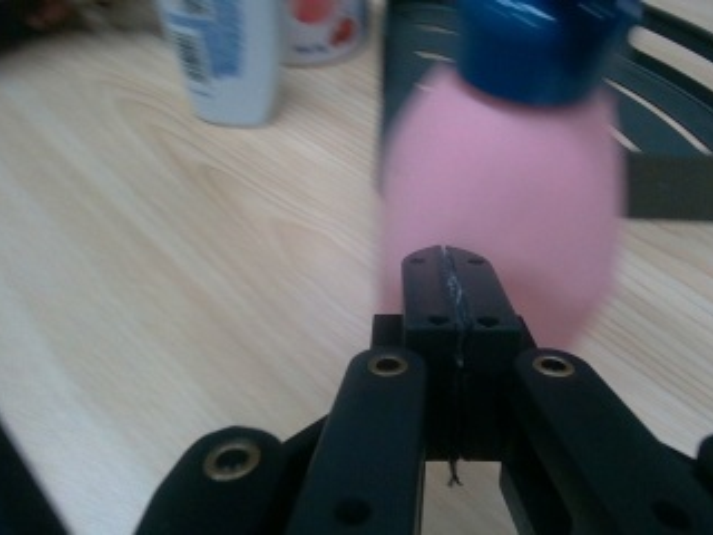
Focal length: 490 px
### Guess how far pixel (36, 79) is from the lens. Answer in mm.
318 mm.

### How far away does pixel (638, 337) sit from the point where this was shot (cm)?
Pixel (638, 337) sits about 19 cm away.

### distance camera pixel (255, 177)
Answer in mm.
About 255 mm.

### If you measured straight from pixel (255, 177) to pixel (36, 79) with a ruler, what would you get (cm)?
18 cm

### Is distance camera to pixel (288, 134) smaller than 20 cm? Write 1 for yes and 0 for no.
0

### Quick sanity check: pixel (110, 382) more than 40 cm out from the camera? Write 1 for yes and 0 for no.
0

